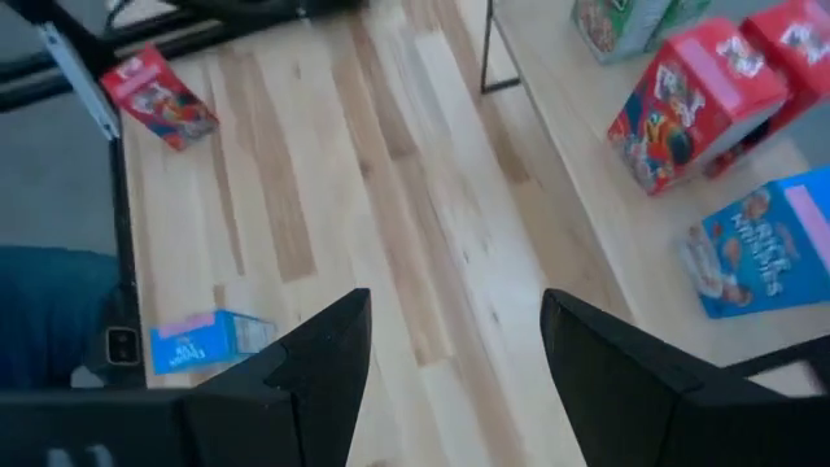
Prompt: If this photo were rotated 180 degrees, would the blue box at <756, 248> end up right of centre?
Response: no

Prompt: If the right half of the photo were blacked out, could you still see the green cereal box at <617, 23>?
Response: no

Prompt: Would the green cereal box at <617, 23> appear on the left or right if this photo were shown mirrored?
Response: left

